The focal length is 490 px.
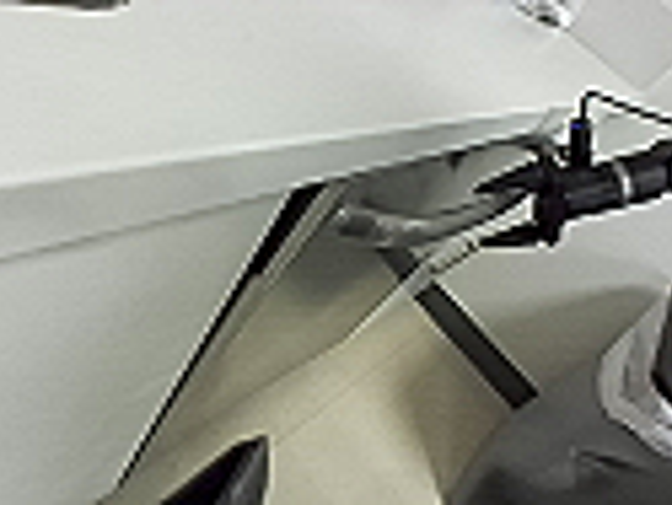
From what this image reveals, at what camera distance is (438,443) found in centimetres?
134.8

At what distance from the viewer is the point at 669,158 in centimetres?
56.8

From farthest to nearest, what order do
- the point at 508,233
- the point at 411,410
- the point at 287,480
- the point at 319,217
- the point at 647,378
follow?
1. the point at 411,410
2. the point at 287,480
3. the point at 647,378
4. the point at 508,233
5. the point at 319,217

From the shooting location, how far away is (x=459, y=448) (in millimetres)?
1373

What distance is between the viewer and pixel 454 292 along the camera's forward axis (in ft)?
5.272

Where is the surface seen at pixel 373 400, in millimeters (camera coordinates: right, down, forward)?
(103, 404, 1333)

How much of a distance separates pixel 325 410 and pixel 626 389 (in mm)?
672

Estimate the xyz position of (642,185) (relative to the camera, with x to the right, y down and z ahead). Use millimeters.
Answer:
(363, -80, 577)

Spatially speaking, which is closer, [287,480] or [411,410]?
[287,480]

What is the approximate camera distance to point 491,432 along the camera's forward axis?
1473 millimetres

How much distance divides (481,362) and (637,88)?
0.915m

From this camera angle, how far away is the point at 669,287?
4.029ft

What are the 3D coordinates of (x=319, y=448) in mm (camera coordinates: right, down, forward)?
(-38, 466, 1157)

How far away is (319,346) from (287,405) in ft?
0.752

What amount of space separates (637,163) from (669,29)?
2.381ft

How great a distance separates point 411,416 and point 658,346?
2.214 ft

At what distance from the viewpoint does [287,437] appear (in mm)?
1134

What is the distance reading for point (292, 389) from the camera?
4.013 ft

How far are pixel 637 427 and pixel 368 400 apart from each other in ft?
2.208

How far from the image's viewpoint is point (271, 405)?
45.88 inches

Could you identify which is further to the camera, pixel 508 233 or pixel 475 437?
pixel 475 437

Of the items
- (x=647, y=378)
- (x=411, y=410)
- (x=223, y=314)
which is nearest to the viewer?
(x=223, y=314)

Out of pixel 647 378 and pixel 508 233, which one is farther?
pixel 647 378
